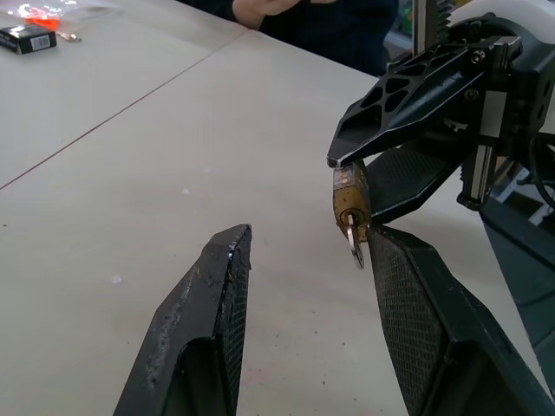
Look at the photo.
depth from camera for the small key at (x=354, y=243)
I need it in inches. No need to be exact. Roughly 4 in
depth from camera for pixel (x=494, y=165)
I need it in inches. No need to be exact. Roughly 6 in
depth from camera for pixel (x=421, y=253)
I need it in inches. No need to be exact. Roughly 3 in
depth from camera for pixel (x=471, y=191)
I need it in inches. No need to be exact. Roughly 6 in
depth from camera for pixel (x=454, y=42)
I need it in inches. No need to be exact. Roughly 5 in
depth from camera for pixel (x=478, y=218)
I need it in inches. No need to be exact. Roughly 14 in
